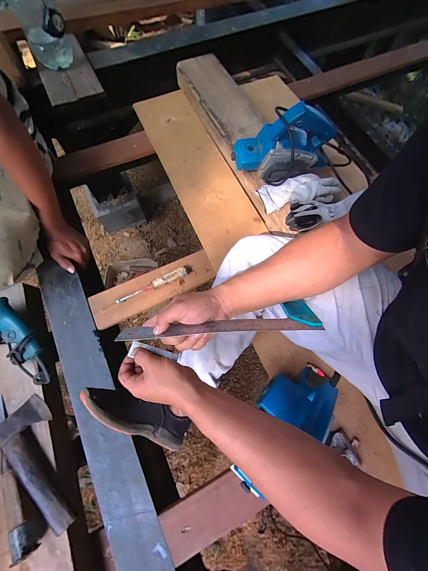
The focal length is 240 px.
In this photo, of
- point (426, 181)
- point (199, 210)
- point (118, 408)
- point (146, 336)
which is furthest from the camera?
point (199, 210)

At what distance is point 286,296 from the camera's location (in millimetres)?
378

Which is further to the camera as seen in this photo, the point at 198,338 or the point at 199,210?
the point at 199,210

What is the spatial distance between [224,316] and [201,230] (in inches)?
14.48

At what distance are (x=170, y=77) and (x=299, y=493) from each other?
1.53 m

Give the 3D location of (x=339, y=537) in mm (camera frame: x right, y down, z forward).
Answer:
(124, 249, 234)

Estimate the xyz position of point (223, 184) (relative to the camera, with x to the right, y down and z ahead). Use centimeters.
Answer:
(2.9, -31.4, 73.9)

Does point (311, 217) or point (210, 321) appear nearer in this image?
point (210, 321)

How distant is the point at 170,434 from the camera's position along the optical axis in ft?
1.72

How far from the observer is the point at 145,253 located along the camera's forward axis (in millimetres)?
1697

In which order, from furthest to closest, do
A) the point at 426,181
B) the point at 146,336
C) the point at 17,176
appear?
the point at 17,176 → the point at 146,336 → the point at 426,181

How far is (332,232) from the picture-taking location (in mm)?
357

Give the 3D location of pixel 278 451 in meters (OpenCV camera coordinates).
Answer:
(0.077, 0.197, 0.281)

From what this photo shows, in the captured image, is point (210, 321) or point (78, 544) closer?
point (210, 321)

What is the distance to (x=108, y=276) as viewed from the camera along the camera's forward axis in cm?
153.2

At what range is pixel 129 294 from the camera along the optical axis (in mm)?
617

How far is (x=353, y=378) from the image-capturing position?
443 millimetres

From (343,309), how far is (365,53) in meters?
2.21

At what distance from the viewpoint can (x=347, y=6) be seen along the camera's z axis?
1.28 meters

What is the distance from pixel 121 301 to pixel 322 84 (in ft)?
3.79

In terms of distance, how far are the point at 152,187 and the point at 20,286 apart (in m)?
1.50

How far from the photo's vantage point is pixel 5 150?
484mm

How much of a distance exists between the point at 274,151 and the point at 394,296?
431mm
